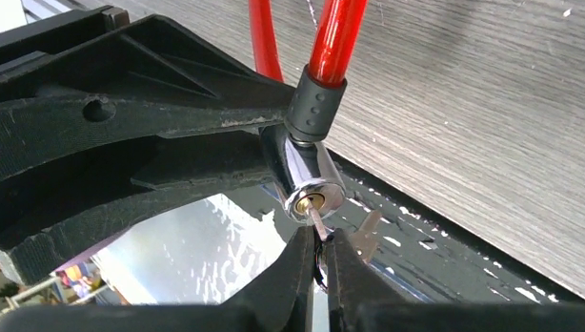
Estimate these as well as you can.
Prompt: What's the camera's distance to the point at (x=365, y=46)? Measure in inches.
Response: 9.7 inches.

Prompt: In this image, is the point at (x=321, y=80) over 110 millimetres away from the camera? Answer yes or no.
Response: Yes.

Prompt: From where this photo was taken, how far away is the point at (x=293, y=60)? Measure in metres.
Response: 0.293 metres.

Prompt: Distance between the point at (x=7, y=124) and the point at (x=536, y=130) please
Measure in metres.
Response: 0.212 metres.

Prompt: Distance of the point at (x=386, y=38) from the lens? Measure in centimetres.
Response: 23.5 centimetres.

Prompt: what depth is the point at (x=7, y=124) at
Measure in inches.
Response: 4.9 inches.

